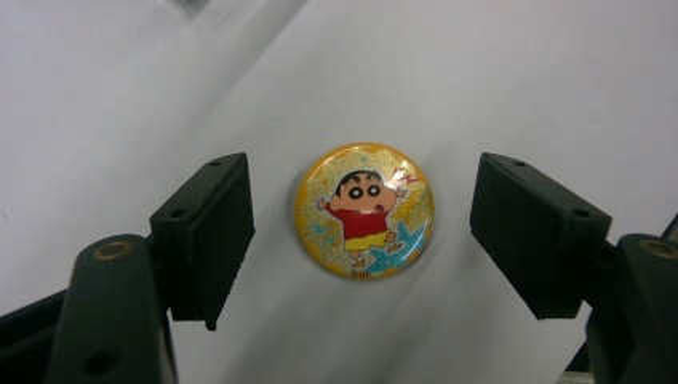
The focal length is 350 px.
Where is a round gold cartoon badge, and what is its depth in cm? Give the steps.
Position in the image: (363, 207)
Edges: (296, 210), (432, 210)
Size in the image = 432 − 296 = 136 px
True size ≈ 4.3 cm
Distance from the camera = focal length × true size ÷ size in the image = 350 × 4.3 ÷ 136 = 11.1 cm
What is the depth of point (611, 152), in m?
0.123
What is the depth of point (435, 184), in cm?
12.0
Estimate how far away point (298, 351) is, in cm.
11.4
